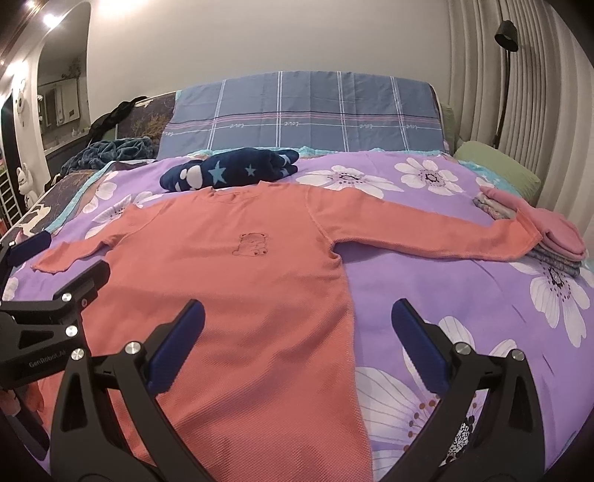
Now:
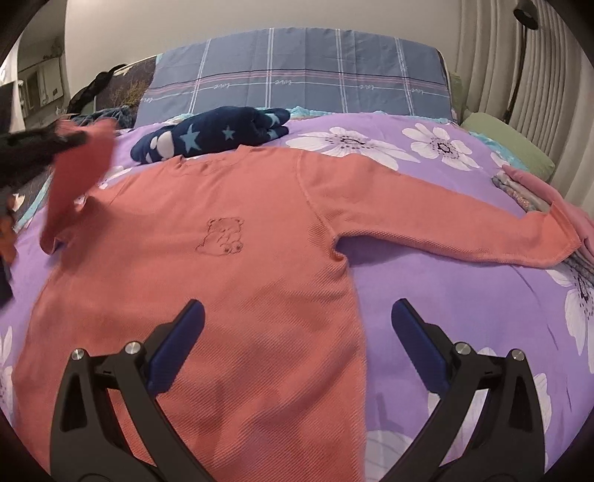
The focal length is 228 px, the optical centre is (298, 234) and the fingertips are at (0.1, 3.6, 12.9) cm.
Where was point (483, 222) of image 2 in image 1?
[450, 231]
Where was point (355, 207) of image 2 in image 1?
[347, 224]
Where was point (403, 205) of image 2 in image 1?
[383, 222]
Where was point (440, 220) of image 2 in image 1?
[411, 231]
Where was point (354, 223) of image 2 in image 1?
[346, 234]
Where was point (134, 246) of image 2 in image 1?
[181, 251]
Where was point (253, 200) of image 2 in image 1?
[273, 221]
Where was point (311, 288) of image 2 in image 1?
[314, 277]
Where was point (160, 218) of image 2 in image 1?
[200, 233]
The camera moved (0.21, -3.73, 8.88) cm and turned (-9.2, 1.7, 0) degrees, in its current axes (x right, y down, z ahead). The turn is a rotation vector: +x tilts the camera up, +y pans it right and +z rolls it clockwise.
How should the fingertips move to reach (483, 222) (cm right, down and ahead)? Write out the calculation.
Same point in image 1: (450, 231)
Lens distortion: too large to triangulate
Estimated depth ≈ 20.3 cm
Right of the camera ≈ 21.9 cm
Down from the camera ≈ -1.4 cm
From the fingertips = (right, down, depth) - fingertips = (21.9, -1.4, 20.3) - (0.1, 3.6, 12.9) = (21.8, -5.0, 7.4) cm
Is that point where the fingertips would close? no
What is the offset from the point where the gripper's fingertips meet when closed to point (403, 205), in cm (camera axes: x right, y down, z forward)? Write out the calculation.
Same point in image 1: (383, 222)
Lens distortion: too large to triangulate
Estimated depth ≈ 22.9 cm
Right of the camera ≈ 11.5 cm
Down from the camera ≈ -3.2 cm
From the fingertips = (right, down, depth) - fingertips = (11.5, -3.2, 22.9) - (0.1, 3.6, 12.9) = (11.4, -6.8, 10.0) cm
Is that point where the fingertips would close? no
